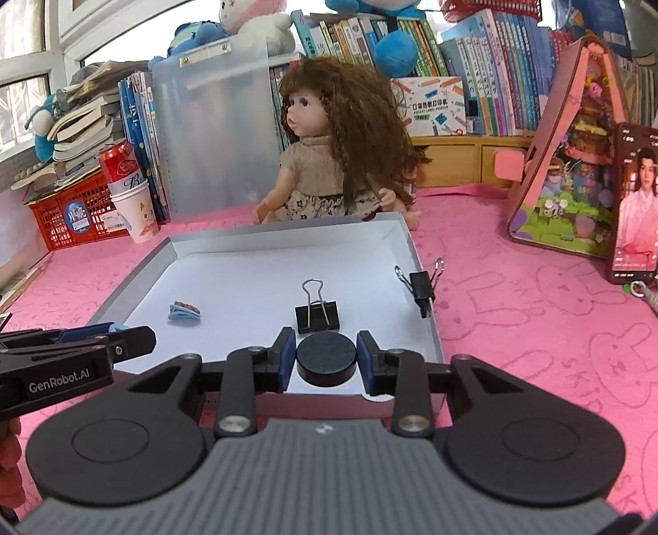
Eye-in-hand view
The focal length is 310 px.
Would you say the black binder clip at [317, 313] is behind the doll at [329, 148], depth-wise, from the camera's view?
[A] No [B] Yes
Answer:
[A]
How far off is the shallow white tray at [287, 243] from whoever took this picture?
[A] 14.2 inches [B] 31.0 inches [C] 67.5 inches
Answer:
[A]
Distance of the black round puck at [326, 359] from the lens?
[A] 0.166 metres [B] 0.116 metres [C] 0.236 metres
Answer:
[B]
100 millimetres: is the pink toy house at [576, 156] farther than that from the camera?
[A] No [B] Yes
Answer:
[B]
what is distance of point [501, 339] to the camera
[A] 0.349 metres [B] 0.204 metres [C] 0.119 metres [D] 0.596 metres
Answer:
[B]
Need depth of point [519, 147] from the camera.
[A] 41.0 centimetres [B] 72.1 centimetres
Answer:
[A]
